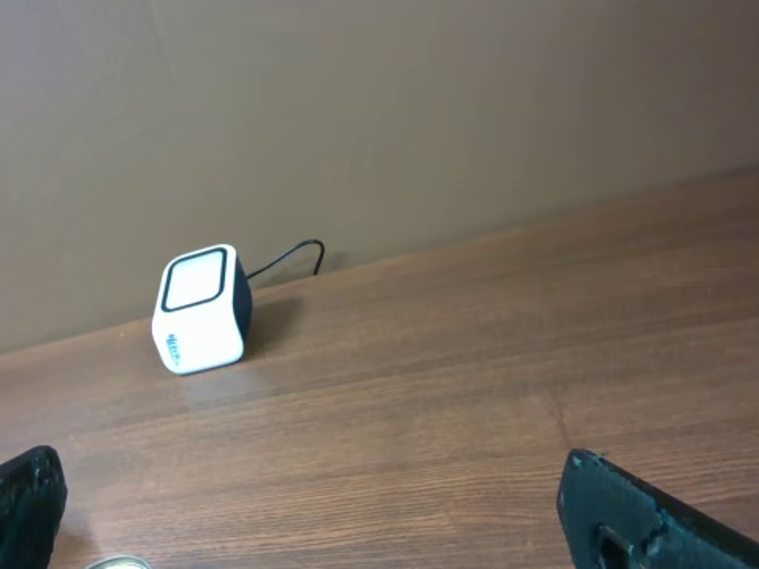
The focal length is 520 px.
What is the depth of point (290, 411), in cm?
42.1
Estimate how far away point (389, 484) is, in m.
0.323
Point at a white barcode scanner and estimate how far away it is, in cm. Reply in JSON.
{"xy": [206, 300], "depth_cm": 51.2}
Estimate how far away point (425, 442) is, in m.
0.345
